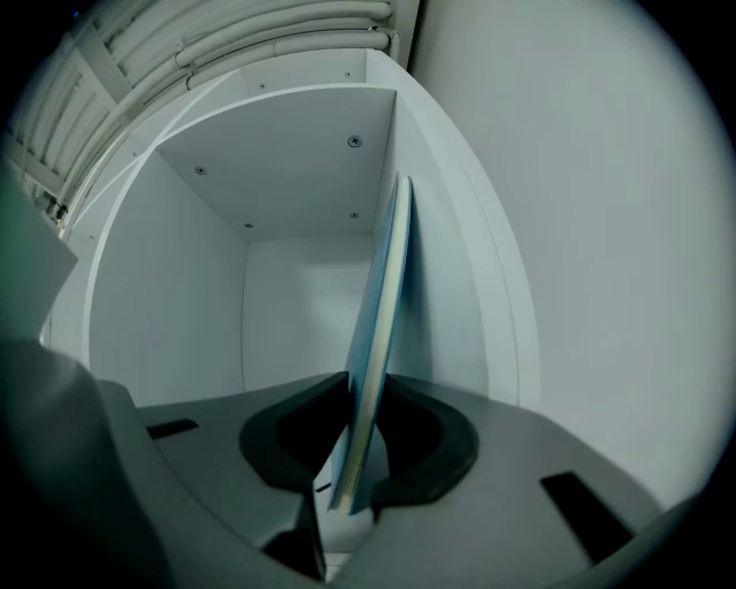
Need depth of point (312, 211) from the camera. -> Roughly 0.252m from the viewpoint.
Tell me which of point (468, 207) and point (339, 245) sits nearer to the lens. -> It looks like point (468, 207) is nearer.
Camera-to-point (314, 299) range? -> Approximately 0.299m.
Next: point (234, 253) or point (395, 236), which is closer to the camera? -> Point (395, 236).
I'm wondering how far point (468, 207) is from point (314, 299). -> 0.275m or so.
